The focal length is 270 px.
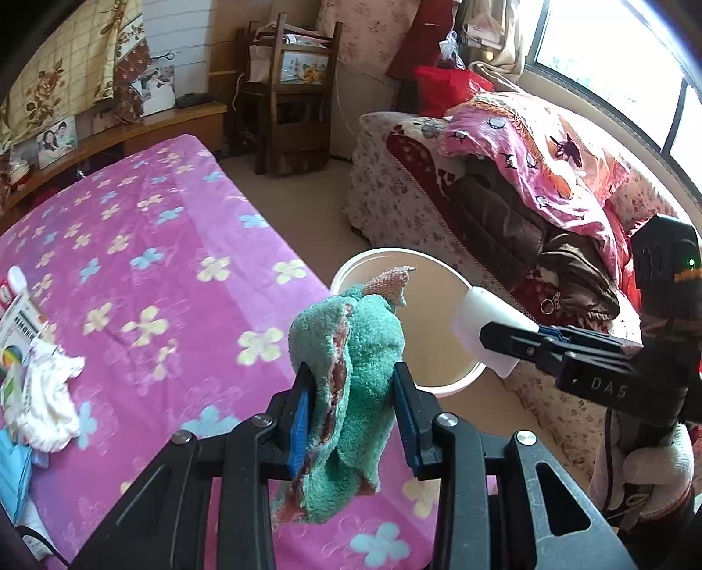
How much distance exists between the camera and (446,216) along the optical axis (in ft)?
2.050

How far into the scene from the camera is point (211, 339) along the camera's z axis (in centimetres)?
20.5

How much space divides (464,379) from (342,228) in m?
0.877

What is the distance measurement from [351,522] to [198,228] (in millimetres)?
344

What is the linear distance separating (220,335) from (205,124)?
4.366 feet

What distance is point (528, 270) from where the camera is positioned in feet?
1.676

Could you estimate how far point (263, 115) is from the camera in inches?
40.46

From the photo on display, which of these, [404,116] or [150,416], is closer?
[150,416]

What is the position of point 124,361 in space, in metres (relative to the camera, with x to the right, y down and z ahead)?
(-0.197, 0.053, 0.169)

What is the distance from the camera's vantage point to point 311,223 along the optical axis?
1.070 metres

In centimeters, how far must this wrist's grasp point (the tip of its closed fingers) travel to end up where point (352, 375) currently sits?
2.7

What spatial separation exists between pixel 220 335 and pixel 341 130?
5.027 feet

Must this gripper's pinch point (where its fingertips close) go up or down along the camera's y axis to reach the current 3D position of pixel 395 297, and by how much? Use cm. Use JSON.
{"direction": "up", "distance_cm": 3.7}

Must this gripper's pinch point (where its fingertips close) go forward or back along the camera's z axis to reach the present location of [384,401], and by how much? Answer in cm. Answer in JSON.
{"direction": "back", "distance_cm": 2.6}

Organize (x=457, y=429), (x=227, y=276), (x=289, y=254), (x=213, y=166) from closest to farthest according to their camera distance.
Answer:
1. (x=457, y=429)
2. (x=227, y=276)
3. (x=289, y=254)
4. (x=213, y=166)

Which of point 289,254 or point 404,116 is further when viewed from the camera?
point 404,116

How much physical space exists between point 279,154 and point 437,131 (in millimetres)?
870

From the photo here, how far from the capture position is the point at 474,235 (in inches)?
22.18

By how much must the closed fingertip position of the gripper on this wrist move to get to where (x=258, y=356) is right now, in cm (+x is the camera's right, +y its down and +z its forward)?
(-7.4, 1.0, 7.5)

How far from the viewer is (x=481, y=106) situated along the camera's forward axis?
0.496 m

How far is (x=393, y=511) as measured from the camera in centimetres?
14.6

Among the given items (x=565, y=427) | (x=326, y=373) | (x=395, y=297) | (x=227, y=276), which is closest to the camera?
(x=326, y=373)

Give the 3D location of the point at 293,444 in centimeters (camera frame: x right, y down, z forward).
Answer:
(-1.7, 4.3, 7.1)

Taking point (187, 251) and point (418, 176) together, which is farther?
point (418, 176)

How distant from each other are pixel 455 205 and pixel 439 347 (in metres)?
0.336

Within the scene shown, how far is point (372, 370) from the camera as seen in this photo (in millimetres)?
107

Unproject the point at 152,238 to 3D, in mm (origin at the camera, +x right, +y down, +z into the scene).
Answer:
(-249, -79, 266)
